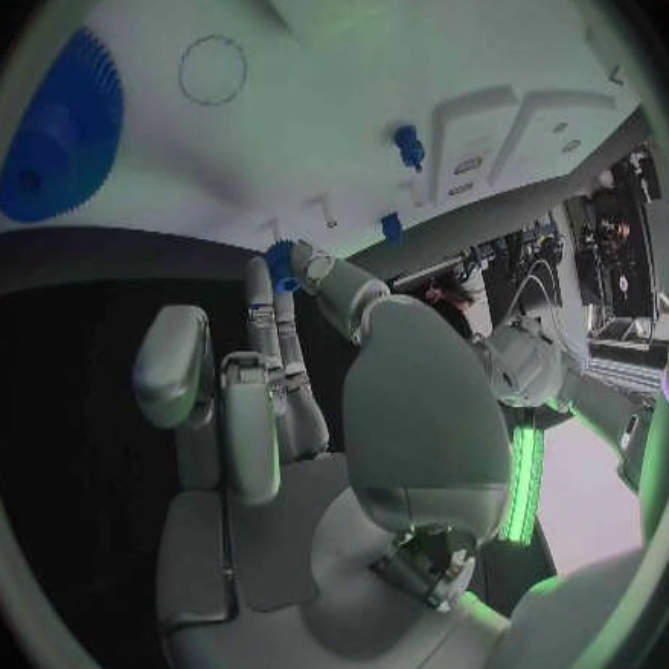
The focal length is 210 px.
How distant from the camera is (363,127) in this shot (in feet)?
0.283

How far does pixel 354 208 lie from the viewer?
0.546ft

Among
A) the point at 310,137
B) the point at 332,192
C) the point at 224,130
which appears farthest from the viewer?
the point at 332,192

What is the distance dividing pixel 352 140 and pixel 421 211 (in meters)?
0.143

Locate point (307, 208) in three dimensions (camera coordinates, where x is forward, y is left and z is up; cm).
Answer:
(14.5, 2.1, 7.7)

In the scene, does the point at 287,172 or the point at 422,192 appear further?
the point at 422,192

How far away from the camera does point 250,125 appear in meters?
0.066

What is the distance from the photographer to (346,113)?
0.076 metres

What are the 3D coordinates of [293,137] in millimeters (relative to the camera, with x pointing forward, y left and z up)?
(81, 20, 76)

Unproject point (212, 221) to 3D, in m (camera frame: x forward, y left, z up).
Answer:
(0.114, 0.080, 0.060)

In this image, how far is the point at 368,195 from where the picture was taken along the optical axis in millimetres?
154

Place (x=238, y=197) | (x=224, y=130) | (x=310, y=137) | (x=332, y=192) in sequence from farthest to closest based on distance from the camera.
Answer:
1. (x=332, y=192)
2. (x=238, y=197)
3. (x=310, y=137)
4. (x=224, y=130)

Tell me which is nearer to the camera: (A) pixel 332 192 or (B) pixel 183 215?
(B) pixel 183 215

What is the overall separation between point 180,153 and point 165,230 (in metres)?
0.055

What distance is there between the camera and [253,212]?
125mm

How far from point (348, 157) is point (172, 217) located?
0.354 feet

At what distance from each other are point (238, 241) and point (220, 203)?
50 mm

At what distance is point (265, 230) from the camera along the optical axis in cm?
15.4

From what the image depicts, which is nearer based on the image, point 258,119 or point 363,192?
point 258,119

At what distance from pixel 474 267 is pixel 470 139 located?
1413 mm

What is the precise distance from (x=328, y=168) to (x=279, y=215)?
0.049 m

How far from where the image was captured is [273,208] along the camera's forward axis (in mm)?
129

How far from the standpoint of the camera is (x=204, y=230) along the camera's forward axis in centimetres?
11.8
